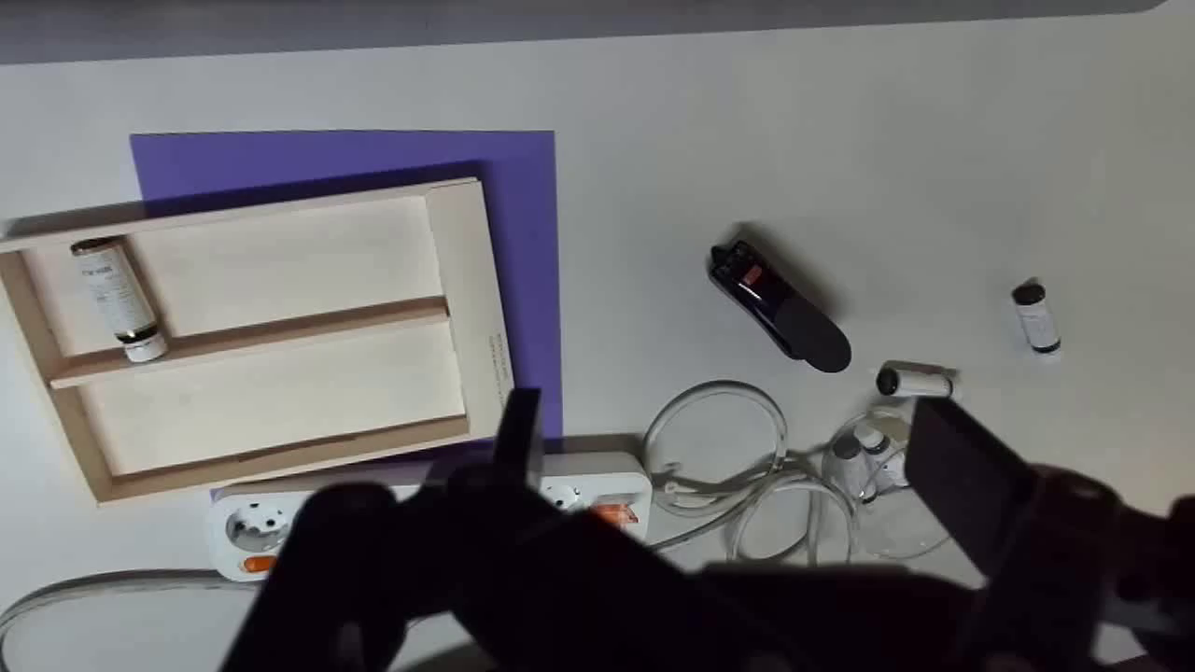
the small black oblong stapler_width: 3.7 cm
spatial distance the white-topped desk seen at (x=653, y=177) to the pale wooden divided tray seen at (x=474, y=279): 14.7 cm
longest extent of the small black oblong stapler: 13.5 cm
